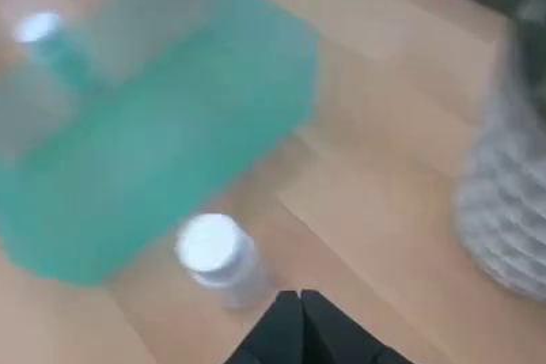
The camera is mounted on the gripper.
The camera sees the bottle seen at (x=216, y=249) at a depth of 24 cm.
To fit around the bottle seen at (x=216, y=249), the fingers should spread 4 cm.
